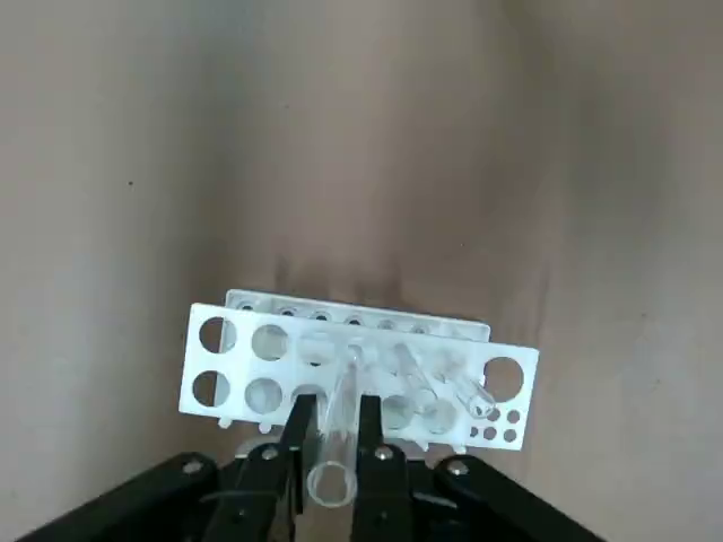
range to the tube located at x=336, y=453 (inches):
5
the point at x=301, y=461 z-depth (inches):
5
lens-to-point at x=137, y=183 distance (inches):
14
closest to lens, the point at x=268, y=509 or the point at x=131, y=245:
point at x=268, y=509
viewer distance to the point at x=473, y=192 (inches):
15
